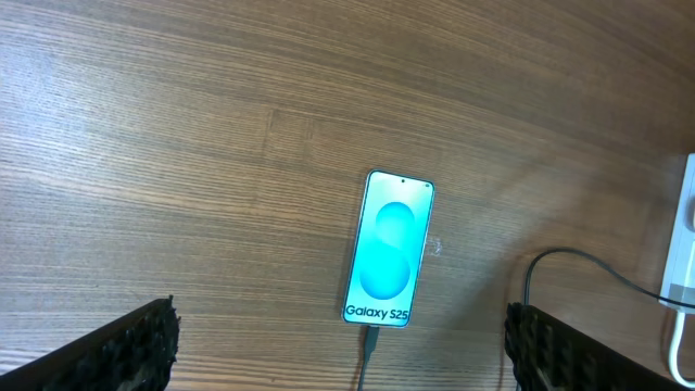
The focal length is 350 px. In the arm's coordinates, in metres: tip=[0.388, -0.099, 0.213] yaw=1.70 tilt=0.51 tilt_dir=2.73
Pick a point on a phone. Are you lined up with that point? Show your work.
Phone: at (399, 196)
Going straight down, the gripper lands at: (275, 228)
Gap right in the image ~ 0.116 m
Gap up in the image ~ 0.029 m
Image right, in the arm's axes = (cos(yaw), sin(yaw)) = (cos(1.70), sin(1.70)) = (-0.129, 0.992)
Image up, in the arm's axes = (-sin(yaw), cos(yaw)) = (-0.992, -0.129)
Move = gap right * image right + gap up * image up = 0.116 * (-0.129, 0.992) + 0.029 * (-0.992, -0.129) = (-0.044, 0.111) m
Target = tip + move = (0.388, -0.099) + (-0.044, 0.111) = (0.344, 0.012) m
Distance to move = sqrt((-0.044)**2 + 0.111**2) = 0.119 m
Lined up (within 0.02 m)? 0.119 >= 0.02, so no
